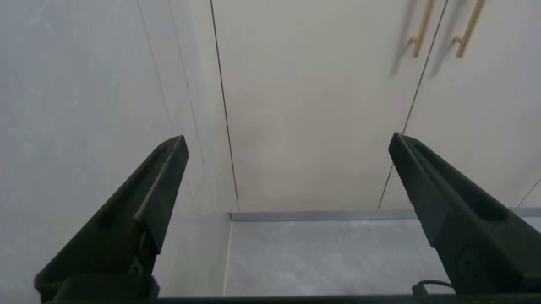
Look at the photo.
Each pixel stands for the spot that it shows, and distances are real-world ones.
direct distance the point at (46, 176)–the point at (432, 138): 69 centimetres
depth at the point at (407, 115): 59 centimetres
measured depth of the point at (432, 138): 62 centimetres
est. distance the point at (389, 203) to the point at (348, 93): 37 centimetres
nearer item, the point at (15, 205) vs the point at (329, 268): the point at (15, 205)
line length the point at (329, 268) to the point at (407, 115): 45 centimetres
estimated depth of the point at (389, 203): 76 centimetres
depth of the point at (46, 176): 15 centimetres
